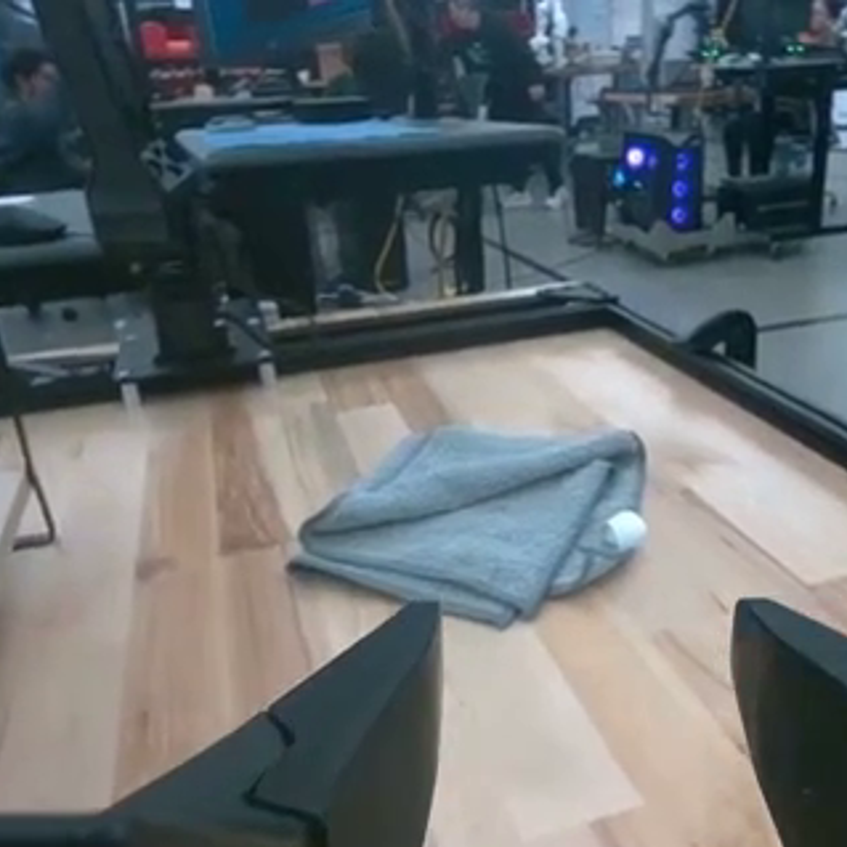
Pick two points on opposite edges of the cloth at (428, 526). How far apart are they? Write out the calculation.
True span ≈ 15.2 cm
Endpoints: (307, 524), (604, 529)
Span in pixels = sqrt((604 - 307)^2 + (529 - 524)^2) = 297 px
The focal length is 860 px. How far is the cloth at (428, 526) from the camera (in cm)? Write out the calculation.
Depth = focal length * true span / span in pixels = 860 * 15.2 / 297 = 44.0 cm
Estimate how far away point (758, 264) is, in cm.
454.8
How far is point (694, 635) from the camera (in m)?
0.378
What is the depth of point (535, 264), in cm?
472.4
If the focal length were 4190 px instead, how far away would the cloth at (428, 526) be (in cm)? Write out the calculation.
Depth = focal length * true span / span in pixels = 4190 * 15.2 / 297 = 214.4 cm
